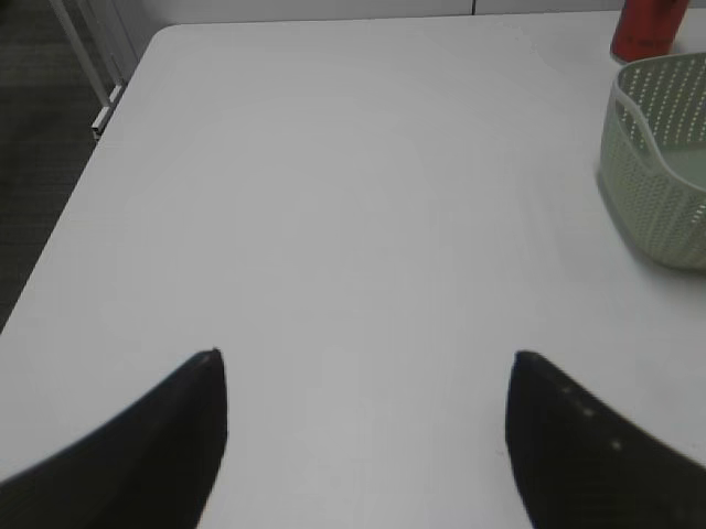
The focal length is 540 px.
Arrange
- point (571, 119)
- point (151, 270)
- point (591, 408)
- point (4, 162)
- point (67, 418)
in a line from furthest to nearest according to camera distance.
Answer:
1. point (4, 162)
2. point (571, 119)
3. point (151, 270)
4. point (67, 418)
5. point (591, 408)

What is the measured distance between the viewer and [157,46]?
1.974ft

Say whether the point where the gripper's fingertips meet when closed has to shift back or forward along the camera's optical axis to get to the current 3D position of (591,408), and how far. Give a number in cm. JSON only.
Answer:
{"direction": "back", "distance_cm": 2.9}

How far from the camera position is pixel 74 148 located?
159.9cm

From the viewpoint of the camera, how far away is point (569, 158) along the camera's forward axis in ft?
1.574

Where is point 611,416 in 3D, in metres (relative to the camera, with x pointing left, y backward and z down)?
(-0.042, -0.090, 0.028)

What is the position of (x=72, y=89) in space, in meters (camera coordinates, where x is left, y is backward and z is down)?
(0.909, -1.774, -0.508)

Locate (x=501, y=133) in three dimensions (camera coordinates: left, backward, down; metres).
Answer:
(-0.137, -0.502, -0.104)

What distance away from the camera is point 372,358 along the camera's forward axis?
14.25 inches

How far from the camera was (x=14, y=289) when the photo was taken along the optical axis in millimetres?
1296

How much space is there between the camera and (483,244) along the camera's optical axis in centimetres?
42.1

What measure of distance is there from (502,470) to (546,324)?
107mm

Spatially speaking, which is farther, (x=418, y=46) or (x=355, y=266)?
(x=418, y=46)

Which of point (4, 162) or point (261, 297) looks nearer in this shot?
point (261, 297)

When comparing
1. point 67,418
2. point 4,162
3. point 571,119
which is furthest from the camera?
point 4,162

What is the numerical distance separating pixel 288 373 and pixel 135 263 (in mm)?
152

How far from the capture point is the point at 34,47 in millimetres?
1930

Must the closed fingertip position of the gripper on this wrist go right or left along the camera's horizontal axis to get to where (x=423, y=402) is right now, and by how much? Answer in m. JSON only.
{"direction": "right", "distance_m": 0.042}

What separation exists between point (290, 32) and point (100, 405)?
446 mm

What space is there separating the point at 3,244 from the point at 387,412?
1.370 m

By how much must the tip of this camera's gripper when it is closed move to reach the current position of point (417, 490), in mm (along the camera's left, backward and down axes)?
(-34, -190, 108)

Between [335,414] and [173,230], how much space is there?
20.1cm

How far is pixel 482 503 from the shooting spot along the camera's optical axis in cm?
30.6

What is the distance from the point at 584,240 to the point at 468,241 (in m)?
0.089

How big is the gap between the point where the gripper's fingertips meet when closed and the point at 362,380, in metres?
0.239

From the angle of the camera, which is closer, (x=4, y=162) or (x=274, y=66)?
(x=274, y=66)

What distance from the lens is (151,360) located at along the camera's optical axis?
36.3 cm
